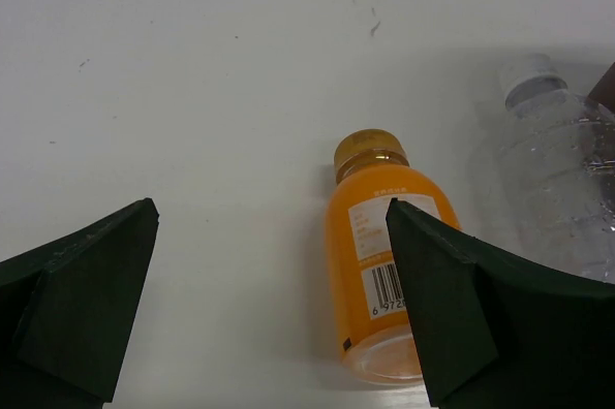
[request] Is the bottle near (x=372, y=171) within 2 cm of the gripper's line of approach? Yes or no?
[reply] no
[request] Report the distance the bottle near (x=372, y=171) lies ahead of the fingertips along the gripper's heading. No need to be exact. Use a full sentence.
[reply] Depth-wise, along the approach, the bottle near (x=372, y=171) lies in front of the fingers by 3 cm.
